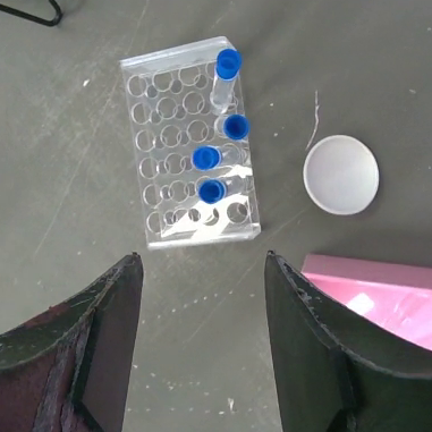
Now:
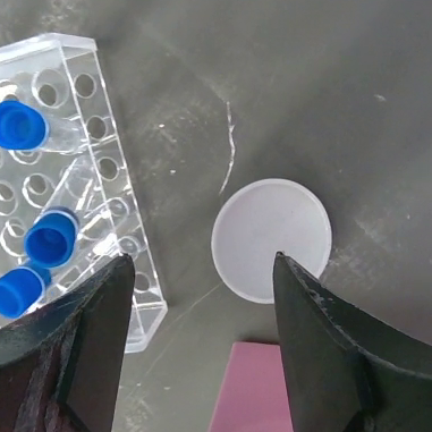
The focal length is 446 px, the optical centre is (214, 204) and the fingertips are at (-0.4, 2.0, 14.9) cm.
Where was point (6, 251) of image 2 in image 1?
[166, 171]
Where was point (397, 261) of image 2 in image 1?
[421, 197]
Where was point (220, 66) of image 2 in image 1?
[313, 69]
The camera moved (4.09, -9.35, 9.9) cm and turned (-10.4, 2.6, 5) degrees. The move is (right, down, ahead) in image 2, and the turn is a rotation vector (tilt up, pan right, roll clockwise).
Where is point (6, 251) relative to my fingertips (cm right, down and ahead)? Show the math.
Match in image 1: (166, 171)
Lens distortion: small
With the camera's turn undone = (166, 171) rotated by (10.4, -2.6, -5) degrees = (137, 93)
Disparity in y = 93 - 251 = -158 px
Pixels from centre = 93 - 204 = -111 px
Depth = (focal length * move down - pixels from centre * move ahead) / disparity = (446 * (-9.35) - (-111) * 9.9) / (-158) = (-4170.1 - (-1098.9)) / (-158) = -3071.2 / (-158) = 19.4 cm
Right of the camera = (x - centre x) * depth / focal length = (6 - 214) * 19.4 / 446 = -9.0 cm
Down from the camera = (y - centre y) * depth / focal length = (251 - 204) * 19.4 / 446 = 2.0 cm
Offset = (right, down, depth) - fingertips = (-9.0, 2.0, 19.4) - (-0.4, 2.0, 14.9) = (-8.6, 0.0, 4.5) cm
Is that point where the fingertips would close? no
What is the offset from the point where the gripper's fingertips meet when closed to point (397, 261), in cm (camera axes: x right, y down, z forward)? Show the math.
Match in image 1: (421, 197)
Lens distortion: small
With the camera's turn undone = (421, 197) rotated by (10.4, -2.6, -5) degrees = (396, 99)
Disparity in y = 99 - 261 = -162 px
Pixels from centre = 99 - 204 = -105 px
Depth = (focal length * move down - pixels from centre * move ahead) / disparity = (446 * (-9.35) - (-105) * 9.9) / (-162) = (-4170.1 - (-1039.5)) / (-162) = -3130.6 / (-162) = 19.3 cm
Right of the camera = (x - centre x) * depth / focal length = (397 - 214) * 19.3 / 446 = 7.9 cm
Down from the camera = (y - centre y) * depth / focal length = (261 - 204) * 19.3 / 446 = 2.5 cm
Offset = (right, down, depth) - fingertips = (7.9, 2.5, 19.3) - (-0.4, 2.0, 14.9) = (8.3, 0.5, 4.4) cm
Is that point where the fingertips would close? no
